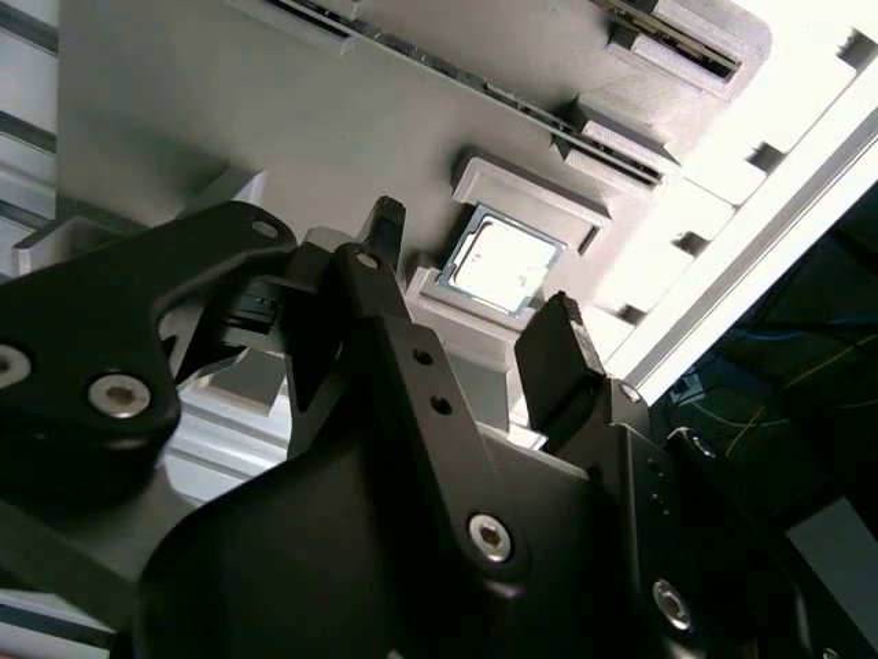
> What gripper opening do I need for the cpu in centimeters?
Maybe 3.7 cm.
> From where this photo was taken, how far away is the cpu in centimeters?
Its depth is about 20.7 cm.
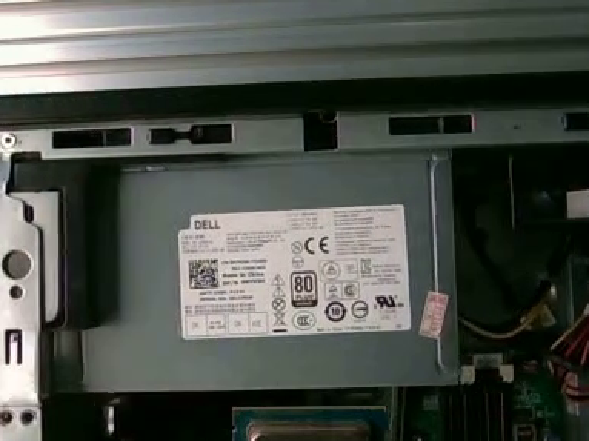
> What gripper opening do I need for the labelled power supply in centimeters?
Maybe 7.7 cm.
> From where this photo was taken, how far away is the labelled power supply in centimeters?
Its depth is about 20.9 cm.
